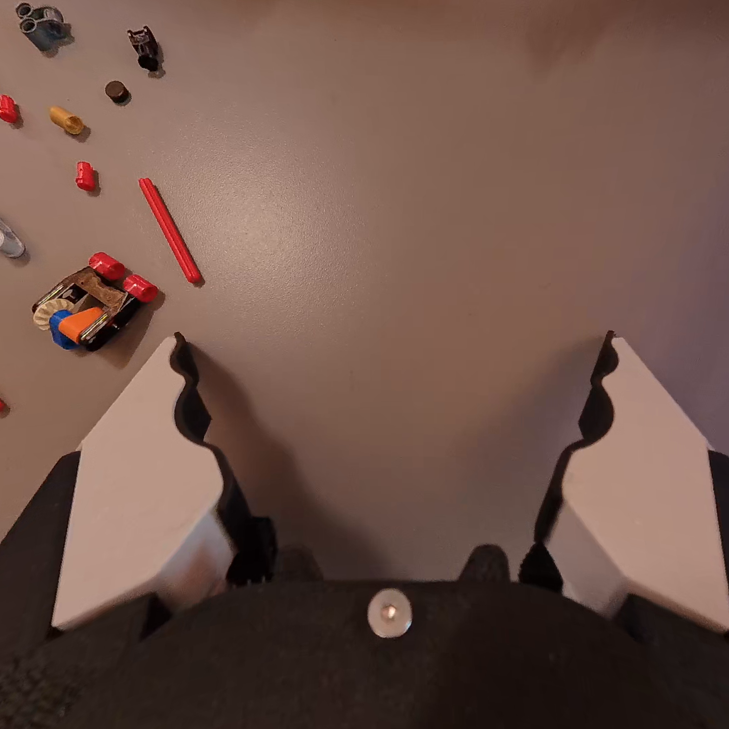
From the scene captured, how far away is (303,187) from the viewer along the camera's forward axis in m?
0.153

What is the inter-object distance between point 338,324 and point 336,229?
0.039m

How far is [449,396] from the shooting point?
0.137m

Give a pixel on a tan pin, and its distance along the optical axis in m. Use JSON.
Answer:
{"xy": [68, 119], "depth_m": 0.157}

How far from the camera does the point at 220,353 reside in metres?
0.146

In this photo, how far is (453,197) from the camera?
147 mm

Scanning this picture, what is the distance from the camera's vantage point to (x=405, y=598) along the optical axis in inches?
2.05

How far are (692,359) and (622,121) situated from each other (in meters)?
0.101

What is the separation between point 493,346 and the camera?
0.452 feet

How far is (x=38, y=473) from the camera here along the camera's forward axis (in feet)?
0.477

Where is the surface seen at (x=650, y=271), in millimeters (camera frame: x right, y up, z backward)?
(111, 36, -136)

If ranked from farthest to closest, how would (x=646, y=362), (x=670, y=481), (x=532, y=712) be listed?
(x=646, y=362)
(x=670, y=481)
(x=532, y=712)

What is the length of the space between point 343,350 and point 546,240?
9.1 cm

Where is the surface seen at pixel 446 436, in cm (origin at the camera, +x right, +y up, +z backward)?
(3.0, -2.6, -13.5)

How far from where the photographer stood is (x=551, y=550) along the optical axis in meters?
0.070

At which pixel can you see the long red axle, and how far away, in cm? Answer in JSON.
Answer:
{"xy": [170, 230], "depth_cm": 14.9}

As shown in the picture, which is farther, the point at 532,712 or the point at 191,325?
the point at 191,325

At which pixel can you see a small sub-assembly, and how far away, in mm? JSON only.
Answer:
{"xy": [93, 301], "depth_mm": 152}

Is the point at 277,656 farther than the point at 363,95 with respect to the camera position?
No

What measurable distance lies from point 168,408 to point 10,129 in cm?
16.5
